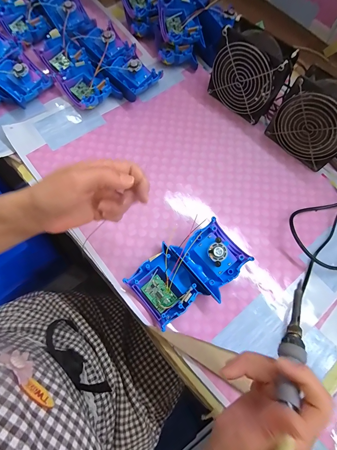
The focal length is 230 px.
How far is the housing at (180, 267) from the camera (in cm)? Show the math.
Endpoints: (149, 311), (228, 236)
Actual size ≈ 15.2 cm
Size in the image = √((228 − 149)² + (311 − 236)²) = 109 px
Depth = focal length × actual size ÷ size in the image = 230 × 15.2 ÷ 109 = 32.1 cm
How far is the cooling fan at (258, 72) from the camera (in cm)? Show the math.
Endpoints: (267, 32), (224, 105)
Actual size ≈ 14.8 cm
Size in the image = √((267 − 224)² + (105 − 32)²) = 85 px
Depth = focal length × actual size ÷ size in the image = 230 × 14.8 ÷ 85 = 40.0 cm
